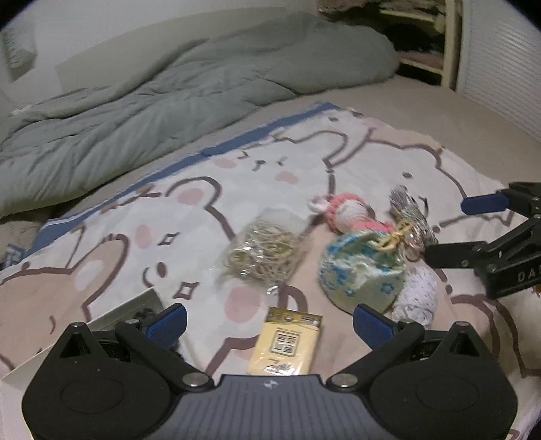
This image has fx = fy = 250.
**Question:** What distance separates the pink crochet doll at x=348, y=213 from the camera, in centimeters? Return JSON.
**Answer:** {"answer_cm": 30.1}

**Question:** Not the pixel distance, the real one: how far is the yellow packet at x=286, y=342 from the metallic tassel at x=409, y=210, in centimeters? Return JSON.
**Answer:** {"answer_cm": 23.4}

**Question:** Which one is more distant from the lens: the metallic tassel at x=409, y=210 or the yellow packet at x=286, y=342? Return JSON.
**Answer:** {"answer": "metallic tassel"}

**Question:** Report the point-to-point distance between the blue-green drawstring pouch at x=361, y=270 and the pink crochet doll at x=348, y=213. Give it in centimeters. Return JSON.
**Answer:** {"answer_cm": 9.1}

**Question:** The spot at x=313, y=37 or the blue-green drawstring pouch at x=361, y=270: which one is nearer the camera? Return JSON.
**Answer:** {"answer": "blue-green drawstring pouch at x=361, y=270"}

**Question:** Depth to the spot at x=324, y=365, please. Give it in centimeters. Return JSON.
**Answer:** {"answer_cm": 22.0}

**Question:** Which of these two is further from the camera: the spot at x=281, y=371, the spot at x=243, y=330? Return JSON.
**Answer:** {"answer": "spot at x=243, y=330"}

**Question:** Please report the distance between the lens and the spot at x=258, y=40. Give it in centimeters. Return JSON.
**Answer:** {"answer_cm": 77.3}

